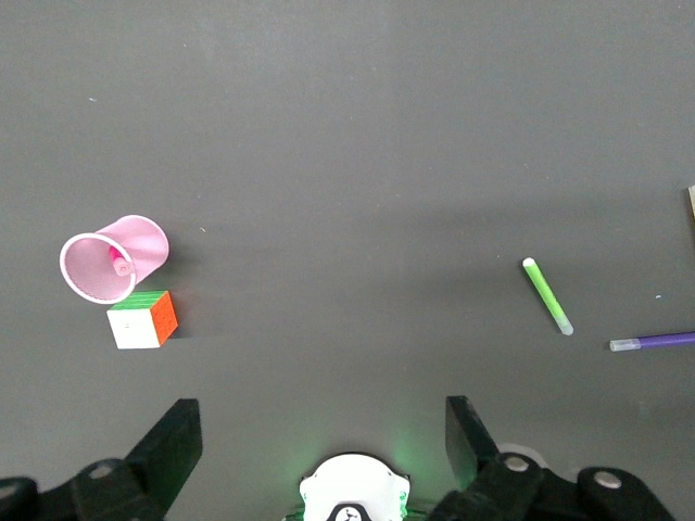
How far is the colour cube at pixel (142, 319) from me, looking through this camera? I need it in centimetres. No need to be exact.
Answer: The depth is 56 centimetres.
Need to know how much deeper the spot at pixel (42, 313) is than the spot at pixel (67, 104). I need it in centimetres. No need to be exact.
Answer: Just about 11 centimetres.
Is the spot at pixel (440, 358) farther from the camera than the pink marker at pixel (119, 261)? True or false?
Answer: true
